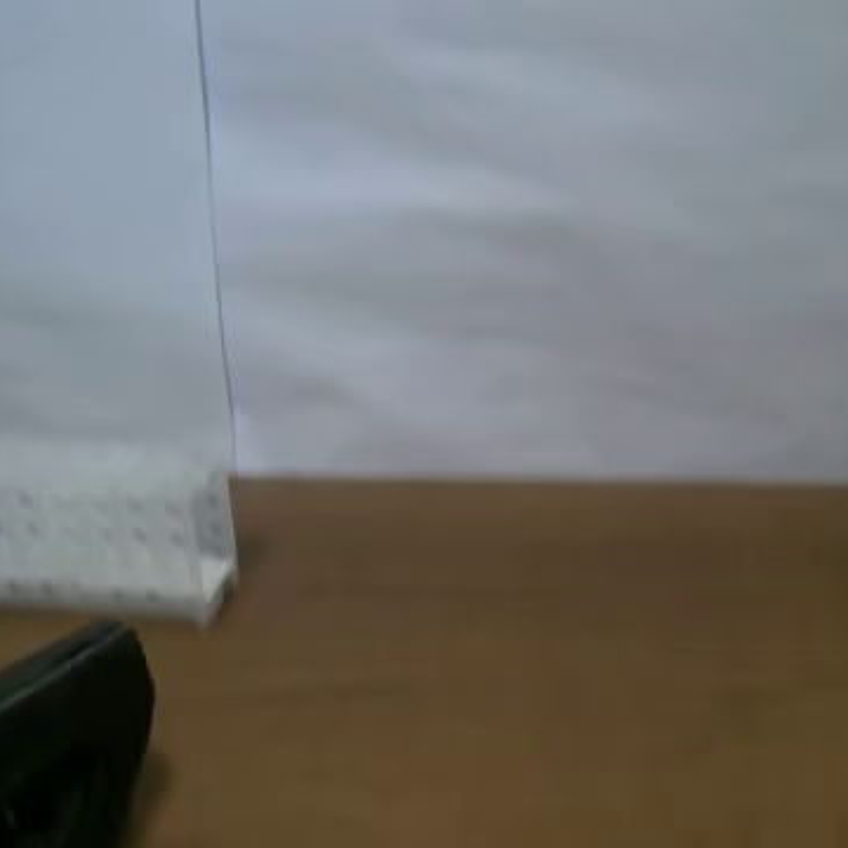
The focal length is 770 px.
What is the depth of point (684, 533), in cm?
60.6
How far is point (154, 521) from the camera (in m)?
0.467
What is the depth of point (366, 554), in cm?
56.0
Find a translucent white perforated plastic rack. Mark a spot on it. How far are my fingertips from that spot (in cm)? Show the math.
Where the fingertips would meet: at (521, 668), depth ≈ 9.9 cm
Translucent white perforated plastic rack: at (76, 526), depth ≈ 46.6 cm
Forward = object depth - fingertip depth = 46.6 - 9.9 = 36.7 cm
Right of the fingertips ≈ -26.9 cm
Down from the fingertips ≈ 2.7 cm
Straight-line distance = √(forward² + right² + down²) = √(36.7² + (-26.9)² + 2.7²) = 45.6 cm
